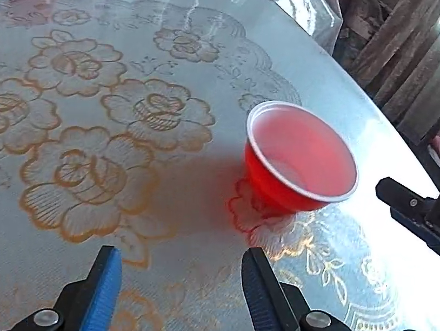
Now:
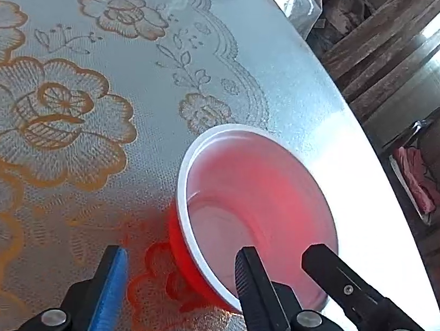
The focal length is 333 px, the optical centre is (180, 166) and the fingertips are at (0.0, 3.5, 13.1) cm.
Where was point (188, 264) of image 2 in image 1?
[270, 181]
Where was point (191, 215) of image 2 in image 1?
[263, 154]
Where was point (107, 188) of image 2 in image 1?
[204, 150]
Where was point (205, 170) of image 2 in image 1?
[262, 130]
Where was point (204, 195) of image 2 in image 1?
[265, 150]
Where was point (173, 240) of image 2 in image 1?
[253, 172]
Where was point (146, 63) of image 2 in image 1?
[211, 77]
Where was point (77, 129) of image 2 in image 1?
[178, 119]
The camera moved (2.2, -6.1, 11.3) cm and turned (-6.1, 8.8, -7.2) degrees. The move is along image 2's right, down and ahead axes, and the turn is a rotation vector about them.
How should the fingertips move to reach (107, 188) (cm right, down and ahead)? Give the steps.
Same point in image 1: (204, 150)
Lens distortion: small
With the camera's turn undone = (204, 150) rotated by (6.1, -8.8, 7.2) degrees = (157, 114)
Shift in y = 114 - 188 = -74 px
Pixels from centre = 114 - 166 = -52 px
Depth = (focal length * move down - pixels from centre * move ahead) / shift = (333 * (-6.1) - (-52) * 11.3) / (-74) = (-2031.3 - (-587.6)) / (-74) = -1443.7 / (-74) = 19.5 cm
Right of the camera = (x - centre x) * depth / focal length = (107 - 180) * 19.5 / 333 = -4.3 cm
Down from the camera = (y - centre y) * depth / focal length = (188 - 166) * 19.5 / 333 = 1.3 cm
Offset = (right, down, depth) - fingertips = (-4.3, 1.3, 19.5) - (0.0, 3.5, 13.1) = (-4.3, -2.2, 6.4) cm
Between the fingers? no
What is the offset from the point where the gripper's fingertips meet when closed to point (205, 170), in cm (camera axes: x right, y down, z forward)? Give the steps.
Same point in image 1: (262, 130)
Lens distortion: small
With the camera's turn undone = (262, 130) rotated by (6.1, -8.8, 7.2) degrees = (216, 102)
Shift in y = 102 - 170 = -68 px
Pixels from centre = 102 - 166 = -64 px
Depth = (focal length * move down - pixels from centre * move ahead) / shift = (333 * (-6.1) - (-64) * 11.3) / (-68) = (-2031.3 - (-723.2)) / (-68) = -1308.1 / (-68) = 19.2 cm
Right of the camera = (x - centre x) * depth / focal length = (205 - 180) * 19.2 / 333 = 1.4 cm
Down from the camera = (y - centre y) * depth / focal length = (170 - 166) * 19.2 / 333 = 0.2 cm
Offset = (right, down, depth) - fingertips = (1.4, 0.2, 19.2) - (0.0, 3.5, 13.1) = (1.4, -3.3, 6.1) cm
Between the fingers? no
